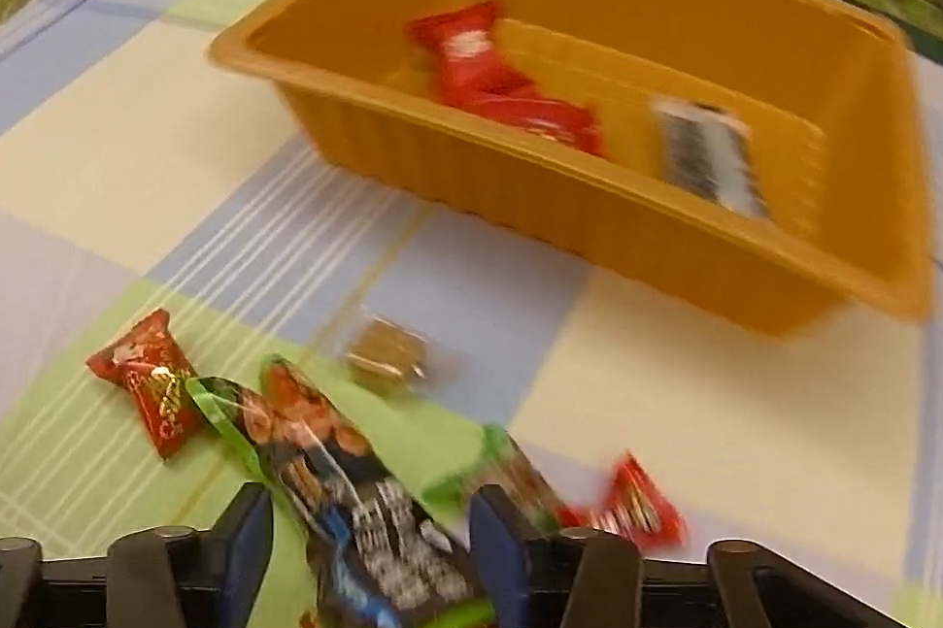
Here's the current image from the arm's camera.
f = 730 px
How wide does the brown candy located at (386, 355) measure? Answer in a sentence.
The estimated width of the brown candy located at (386, 355) is 2.8cm.

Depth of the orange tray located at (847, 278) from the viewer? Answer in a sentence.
Relative to the camera, the orange tray located at (847, 278) sits at a depth of 18.3cm.

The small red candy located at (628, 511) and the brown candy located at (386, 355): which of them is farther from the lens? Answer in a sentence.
In this photo, of the small red candy located at (628, 511) and the brown candy located at (386, 355), the more distant one is the brown candy.

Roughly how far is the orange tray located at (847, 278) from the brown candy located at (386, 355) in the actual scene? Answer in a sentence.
Between the orange tray located at (847, 278) and the brown candy located at (386, 355), the distance is 14.9cm.

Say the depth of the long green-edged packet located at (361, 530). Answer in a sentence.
Looking through the camera, the long green-edged packet located at (361, 530) is about 18.0cm away.

